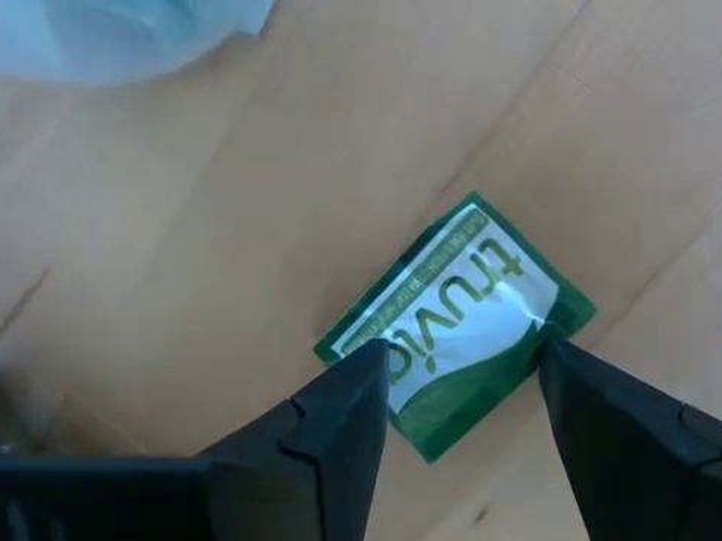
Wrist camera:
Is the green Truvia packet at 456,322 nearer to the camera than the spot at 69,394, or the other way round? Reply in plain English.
Should be the green Truvia packet at 456,322.
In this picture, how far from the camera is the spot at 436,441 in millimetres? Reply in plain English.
About 107mm.
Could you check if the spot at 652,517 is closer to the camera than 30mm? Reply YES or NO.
NO
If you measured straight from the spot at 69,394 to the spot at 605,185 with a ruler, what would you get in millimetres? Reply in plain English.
It comes to 139mm.
